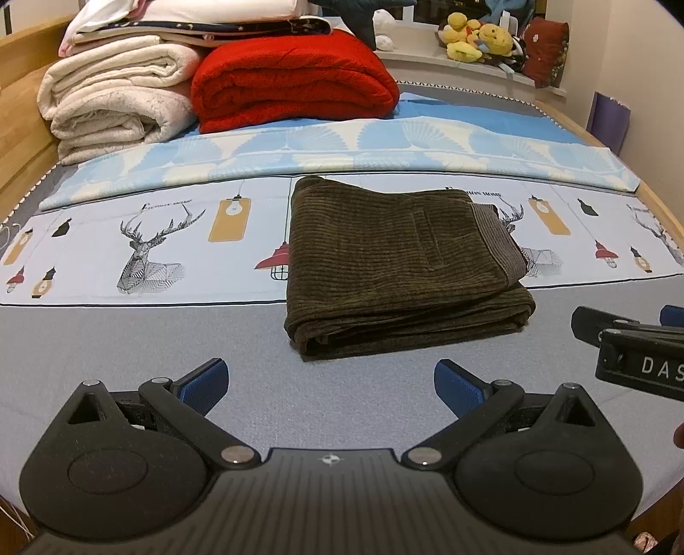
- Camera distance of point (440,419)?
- 30.5 cm.
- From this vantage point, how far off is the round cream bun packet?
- I can't spot any round cream bun packet.
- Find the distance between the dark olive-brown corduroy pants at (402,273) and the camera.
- 37.2 cm.
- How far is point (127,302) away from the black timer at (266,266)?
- I can't answer that: there isn't a black timer in the photo.
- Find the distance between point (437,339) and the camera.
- 36.4 cm.
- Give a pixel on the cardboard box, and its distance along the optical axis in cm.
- I don't see any cardboard box in this image.
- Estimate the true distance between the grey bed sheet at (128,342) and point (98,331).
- 6.9 cm.
